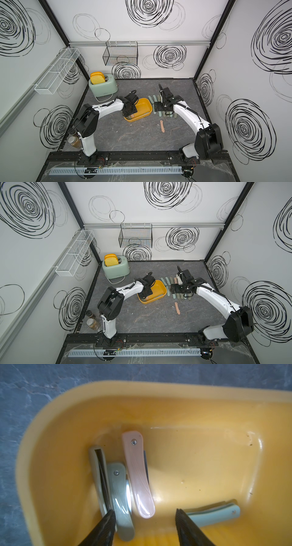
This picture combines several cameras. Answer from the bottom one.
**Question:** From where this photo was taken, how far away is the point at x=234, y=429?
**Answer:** 13 centimeters

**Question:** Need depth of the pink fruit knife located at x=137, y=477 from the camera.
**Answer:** 11 centimeters

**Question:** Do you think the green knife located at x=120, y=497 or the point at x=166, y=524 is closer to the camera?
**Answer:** the green knife located at x=120, y=497

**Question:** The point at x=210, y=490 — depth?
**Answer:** 14 centimeters

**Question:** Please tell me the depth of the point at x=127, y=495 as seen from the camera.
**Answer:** 12 centimeters

